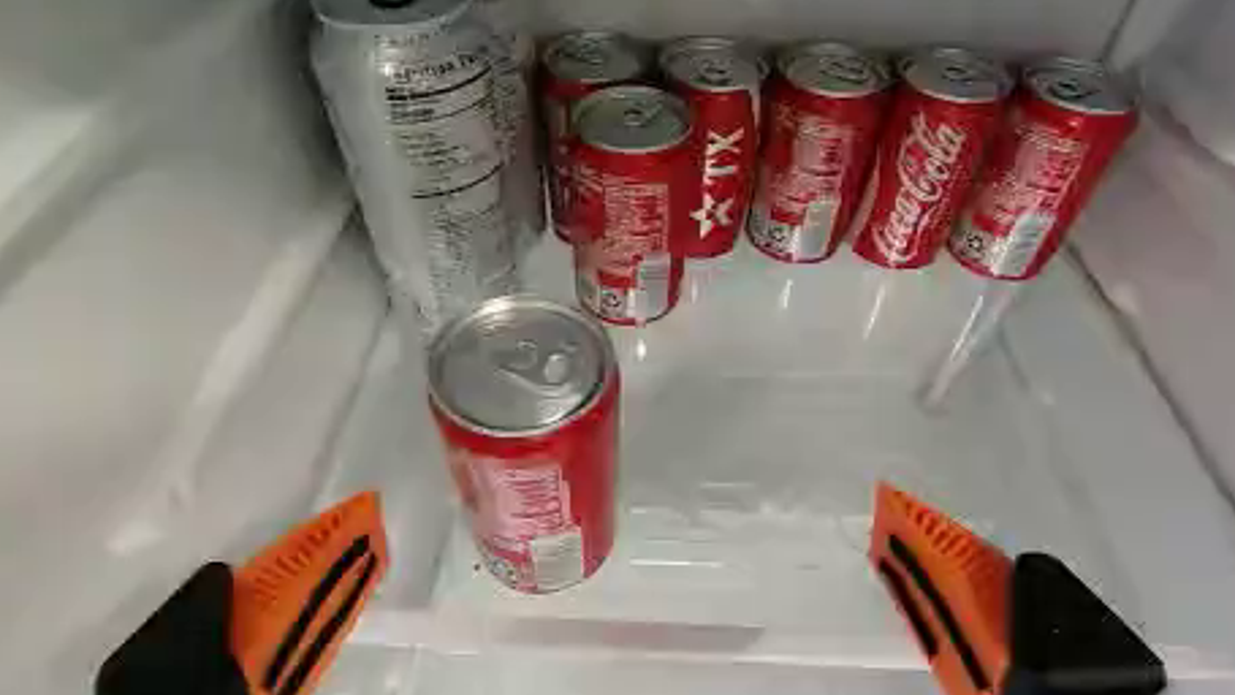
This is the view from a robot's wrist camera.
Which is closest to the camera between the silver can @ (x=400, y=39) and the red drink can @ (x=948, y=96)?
The silver can.
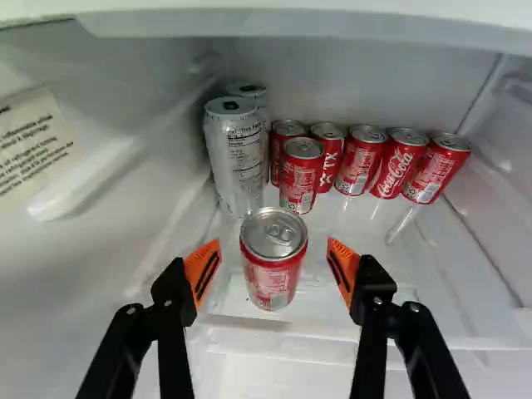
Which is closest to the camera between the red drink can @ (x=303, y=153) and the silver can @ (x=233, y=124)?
The silver can.
